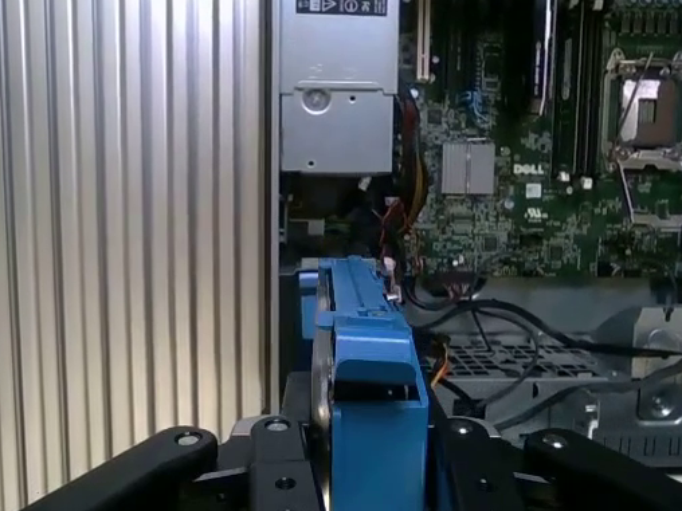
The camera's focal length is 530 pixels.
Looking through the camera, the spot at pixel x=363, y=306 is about 14.2 centimetres away.
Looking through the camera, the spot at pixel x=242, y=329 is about 48.0 centimetres away.
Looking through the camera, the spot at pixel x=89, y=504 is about 8.5 centimetres away.
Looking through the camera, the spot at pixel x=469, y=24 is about 43.7 centimetres away.
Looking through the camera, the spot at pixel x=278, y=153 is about 29.4 centimetres away.
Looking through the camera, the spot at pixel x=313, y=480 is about 9.4 centimetres away.
